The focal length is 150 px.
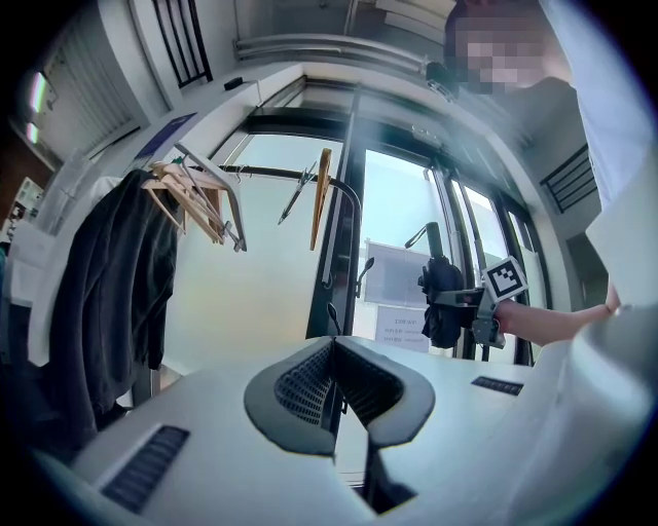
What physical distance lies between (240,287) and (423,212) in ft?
3.627

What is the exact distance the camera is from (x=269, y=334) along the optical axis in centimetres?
57.4

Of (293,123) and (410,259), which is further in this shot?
(293,123)

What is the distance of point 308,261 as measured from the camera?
2.243 ft

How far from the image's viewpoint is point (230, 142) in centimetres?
86.4

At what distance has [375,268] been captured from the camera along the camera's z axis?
72.6 cm

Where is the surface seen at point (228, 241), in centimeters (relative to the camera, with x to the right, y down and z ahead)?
(-49.9, -10.1, 67.7)

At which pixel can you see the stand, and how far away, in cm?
(357, 221), 42.6 cm

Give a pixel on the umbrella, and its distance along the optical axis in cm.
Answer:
(442,323), 26.7 cm

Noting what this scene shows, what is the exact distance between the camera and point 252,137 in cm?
105.9

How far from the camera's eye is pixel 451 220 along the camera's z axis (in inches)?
31.90

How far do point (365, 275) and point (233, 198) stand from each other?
1.982 feet

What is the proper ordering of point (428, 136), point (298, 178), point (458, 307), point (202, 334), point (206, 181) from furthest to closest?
point (428, 136) > point (202, 334) > point (298, 178) > point (206, 181) > point (458, 307)

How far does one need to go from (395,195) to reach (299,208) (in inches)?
23.49

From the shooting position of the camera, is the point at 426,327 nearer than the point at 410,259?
Yes

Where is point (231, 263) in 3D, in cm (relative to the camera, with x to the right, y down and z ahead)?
(-45.8, 0.4, 64.8)

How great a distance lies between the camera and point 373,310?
663 millimetres

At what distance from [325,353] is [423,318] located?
768 millimetres

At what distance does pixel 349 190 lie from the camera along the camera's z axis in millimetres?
458
